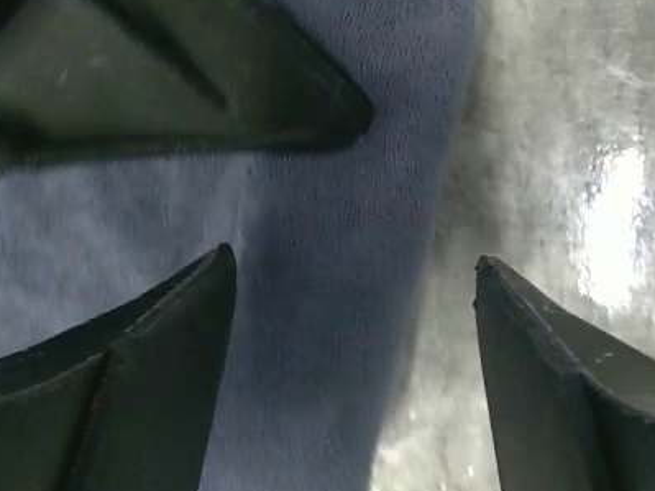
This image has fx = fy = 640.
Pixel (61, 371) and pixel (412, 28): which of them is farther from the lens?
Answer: pixel (412, 28)
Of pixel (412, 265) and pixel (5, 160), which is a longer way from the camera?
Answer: pixel (412, 265)
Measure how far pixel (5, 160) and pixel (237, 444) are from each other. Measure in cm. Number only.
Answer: 9.2
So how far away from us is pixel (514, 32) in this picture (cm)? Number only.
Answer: 17.4
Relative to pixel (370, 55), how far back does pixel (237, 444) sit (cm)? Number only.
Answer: 2.3
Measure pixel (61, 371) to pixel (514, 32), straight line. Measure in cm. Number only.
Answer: 14.6
